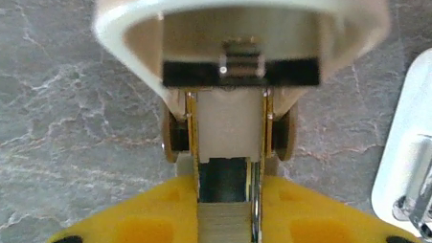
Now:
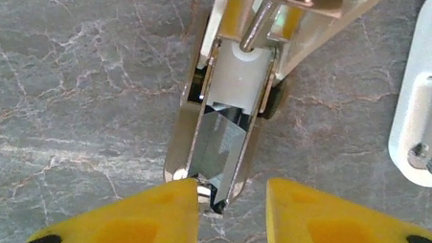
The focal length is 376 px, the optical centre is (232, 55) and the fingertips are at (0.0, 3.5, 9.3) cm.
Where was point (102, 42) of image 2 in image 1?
[82, 87]
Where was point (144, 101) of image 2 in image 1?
[124, 152]
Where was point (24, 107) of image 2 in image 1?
out of view
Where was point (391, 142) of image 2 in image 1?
[374, 192]
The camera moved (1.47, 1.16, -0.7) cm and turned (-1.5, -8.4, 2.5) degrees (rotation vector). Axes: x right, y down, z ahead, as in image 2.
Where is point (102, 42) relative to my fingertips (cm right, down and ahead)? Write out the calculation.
Same point in image 1: (82, 87)
Lens distortion: small
Without the rotation = (82, 87) rotated by (1.5, 8.4, -2.5) degrees = (144, 81)
Parallax in x = 144 - 102 = 42 px
Pixels from centre = 144 - 232 = -88 px
Depth = (focal length * move right - pixels from centre * move ahead) / parallax = (376 * 1.47 - (-88) * (-0.7)) / 42 = (552.72 - 61.6) / 42 = 491.12 / 42 = 11.7 cm
Right of the camera = (x - centre x) * depth / focal length = (102 - 232) * 11.7 / 376 = -4.0 cm
Down from the camera = (y - centre y) * depth / focal length = (42 - 55) * 11.7 / 376 = -0.4 cm
From the fingertips = (right, down, depth) - fingertips = (-4.0, -0.4, 11.7) - (0.0, 3.5, 9.3) = (-4.0, -3.9, 2.4) cm
Would the fingertips close on that exact spot? no
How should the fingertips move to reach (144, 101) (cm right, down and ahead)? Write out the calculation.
Same point in image 1: (124, 152)
Lens distortion: small
Without the rotation = (124, 152) rotated by (1.5, 8.4, -2.5) degrees = (186, 142)
Parallax in x = 186 - 144 = 42 px
Pixels from centre = 186 - 232 = -46 px
Depth = (focal length * move right - pixels from centre * move ahead) / parallax = (376 * 1.47 - (-46) * (-0.7)) / 42 = (552.72 - 32.2) / 42 = 520.52 / 42 = 12.4 cm
Right of the camera = (x - centre x) * depth / focal length = (144 - 232) * 12.4 / 376 = -2.9 cm
Down from the camera = (y - centre y) * depth / focal length = (101 - 55) * 12.4 / 376 = 1.5 cm
From the fingertips = (right, down, depth) - fingertips = (-2.9, 1.5, 12.4) - (0.0, 3.5, 9.3) = (-2.9, -2.0, 3.1) cm
Would the fingertips close on that exact spot? no
